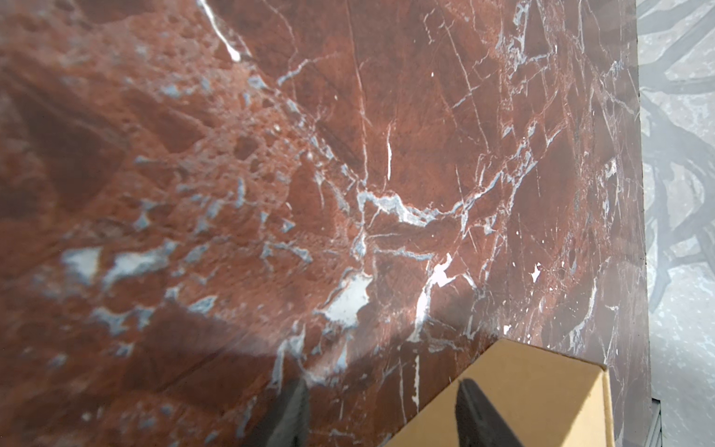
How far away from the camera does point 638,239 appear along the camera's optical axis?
1.385 ft

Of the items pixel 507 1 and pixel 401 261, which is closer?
pixel 401 261

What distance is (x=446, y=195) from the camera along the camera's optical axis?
147mm

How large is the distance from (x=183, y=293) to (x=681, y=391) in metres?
0.738

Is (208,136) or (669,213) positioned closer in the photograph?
(208,136)

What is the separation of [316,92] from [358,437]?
0.371ft

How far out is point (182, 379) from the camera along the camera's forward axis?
8.1 cm

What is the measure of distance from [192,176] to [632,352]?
1.761 feet

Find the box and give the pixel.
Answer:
(515, 424)

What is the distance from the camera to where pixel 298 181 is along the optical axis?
10.0 cm

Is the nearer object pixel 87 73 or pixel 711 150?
pixel 87 73

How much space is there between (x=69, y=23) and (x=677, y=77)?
2.246ft

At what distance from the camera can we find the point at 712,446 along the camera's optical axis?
0.461 metres

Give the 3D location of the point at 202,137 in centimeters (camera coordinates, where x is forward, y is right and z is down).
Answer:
(8.4, -3.9, -2.1)

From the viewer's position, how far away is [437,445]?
0.116 m

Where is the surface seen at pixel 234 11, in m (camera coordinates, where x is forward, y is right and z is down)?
(0.088, -0.033, -0.054)

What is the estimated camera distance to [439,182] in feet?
0.471

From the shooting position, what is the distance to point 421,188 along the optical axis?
0.445 ft
